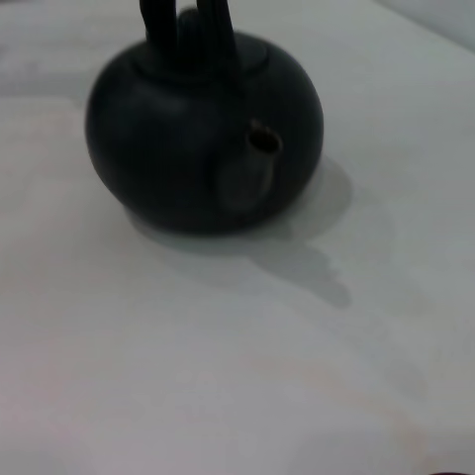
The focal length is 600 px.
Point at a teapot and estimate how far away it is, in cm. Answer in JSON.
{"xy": [184, 148], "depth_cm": 29.1}
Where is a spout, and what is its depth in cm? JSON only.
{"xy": [253, 163], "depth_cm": 25.2}
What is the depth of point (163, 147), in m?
0.294
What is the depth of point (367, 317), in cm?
29.2
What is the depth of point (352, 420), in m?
0.246
